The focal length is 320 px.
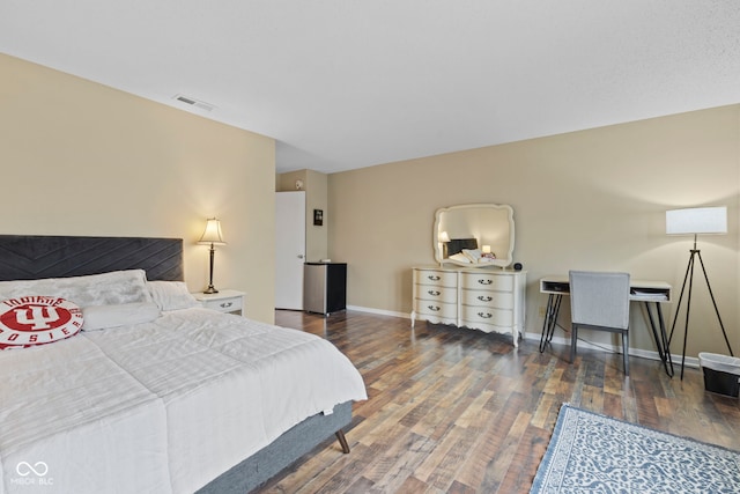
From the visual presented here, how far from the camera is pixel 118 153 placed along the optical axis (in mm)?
2773

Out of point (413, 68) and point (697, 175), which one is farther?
point (697, 175)

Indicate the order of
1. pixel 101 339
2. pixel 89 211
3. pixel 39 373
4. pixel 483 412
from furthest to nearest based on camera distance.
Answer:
1. pixel 89 211
2. pixel 483 412
3. pixel 101 339
4. pixel 39 373

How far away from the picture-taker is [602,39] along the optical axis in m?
2.05

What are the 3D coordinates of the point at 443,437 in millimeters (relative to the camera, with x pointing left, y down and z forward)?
(-442, 1148, 1915)

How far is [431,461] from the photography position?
1710 millimetres

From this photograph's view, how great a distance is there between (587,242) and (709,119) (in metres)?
1.50

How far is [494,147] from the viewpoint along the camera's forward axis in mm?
4234

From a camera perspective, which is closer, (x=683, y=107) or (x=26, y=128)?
(x=26, y=128)

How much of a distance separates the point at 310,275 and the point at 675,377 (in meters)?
4.57

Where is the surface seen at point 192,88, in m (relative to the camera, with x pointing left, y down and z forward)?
(1.53, -1.36, 2.74)

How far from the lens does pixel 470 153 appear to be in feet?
14.6

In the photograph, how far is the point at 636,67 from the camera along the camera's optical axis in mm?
2363

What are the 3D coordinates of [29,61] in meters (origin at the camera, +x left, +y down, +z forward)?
(2.52, -1.37, 2.36)

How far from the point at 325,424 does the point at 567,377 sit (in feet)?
7.41

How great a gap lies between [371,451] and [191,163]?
10.1ft

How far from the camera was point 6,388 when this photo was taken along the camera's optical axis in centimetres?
119

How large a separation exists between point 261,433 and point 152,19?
238 cm

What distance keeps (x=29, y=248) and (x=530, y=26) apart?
146 inches

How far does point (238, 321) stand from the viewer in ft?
7.29

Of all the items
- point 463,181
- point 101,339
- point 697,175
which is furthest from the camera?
point 463,181

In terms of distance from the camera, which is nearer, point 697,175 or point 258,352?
point 258,352

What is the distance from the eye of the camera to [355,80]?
2588 millimetres
